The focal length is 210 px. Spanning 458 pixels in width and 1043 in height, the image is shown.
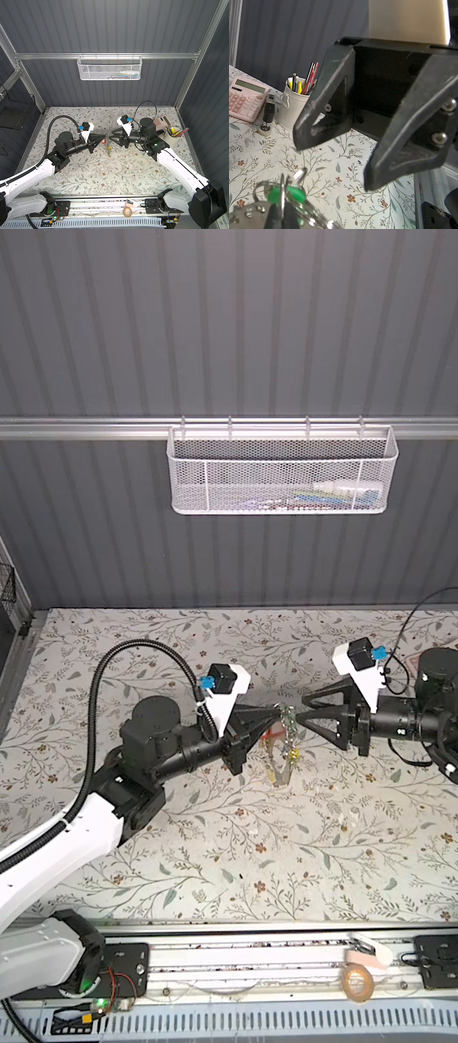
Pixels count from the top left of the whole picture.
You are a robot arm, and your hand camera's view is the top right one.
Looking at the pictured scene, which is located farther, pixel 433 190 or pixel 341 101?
pixel 433 190

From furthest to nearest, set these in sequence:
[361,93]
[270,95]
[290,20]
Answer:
1. [290,20]
2. [270,95]
3. [361,93]

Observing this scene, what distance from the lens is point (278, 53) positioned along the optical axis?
723 mm

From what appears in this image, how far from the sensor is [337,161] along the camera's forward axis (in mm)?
567

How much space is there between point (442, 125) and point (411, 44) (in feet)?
0.174

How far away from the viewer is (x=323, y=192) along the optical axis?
473 millimetres

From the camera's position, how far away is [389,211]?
1.691 feet

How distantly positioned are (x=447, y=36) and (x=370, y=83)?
5.3cm

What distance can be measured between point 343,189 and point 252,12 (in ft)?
2.017

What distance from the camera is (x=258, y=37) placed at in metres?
0.709

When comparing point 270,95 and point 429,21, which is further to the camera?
point 270,95

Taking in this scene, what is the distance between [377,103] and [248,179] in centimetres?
34.1

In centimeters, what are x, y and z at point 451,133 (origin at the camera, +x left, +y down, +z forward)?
(-6.3, 1.0, 15.8)

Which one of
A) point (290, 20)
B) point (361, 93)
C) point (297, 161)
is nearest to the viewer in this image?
point (361, 93)

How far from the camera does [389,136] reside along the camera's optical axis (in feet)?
0.379

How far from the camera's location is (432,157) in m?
0.153

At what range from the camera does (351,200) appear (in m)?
0.492

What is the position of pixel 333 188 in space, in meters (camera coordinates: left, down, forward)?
(0.028, 0.153, 0.492)

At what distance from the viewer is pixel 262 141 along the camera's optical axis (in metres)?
0.503

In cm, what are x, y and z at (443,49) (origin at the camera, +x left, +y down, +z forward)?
(-5.8, -3.8, 14.9)

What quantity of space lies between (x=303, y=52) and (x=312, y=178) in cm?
40.2

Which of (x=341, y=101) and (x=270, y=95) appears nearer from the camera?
(x=341, y=101)
